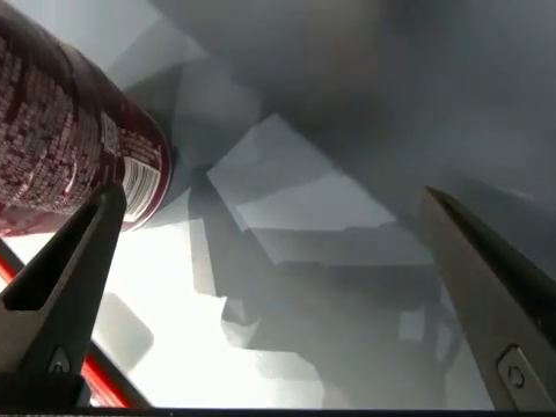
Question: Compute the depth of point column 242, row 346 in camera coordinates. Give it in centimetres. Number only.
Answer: 18.2

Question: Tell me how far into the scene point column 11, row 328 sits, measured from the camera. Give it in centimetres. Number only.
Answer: 6.6

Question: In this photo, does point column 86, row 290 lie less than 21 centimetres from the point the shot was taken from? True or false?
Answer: True

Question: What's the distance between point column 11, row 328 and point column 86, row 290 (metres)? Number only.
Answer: 0.022

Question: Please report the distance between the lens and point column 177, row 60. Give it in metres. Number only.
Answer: 0.201

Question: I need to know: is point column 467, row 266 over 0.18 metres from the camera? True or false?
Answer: False

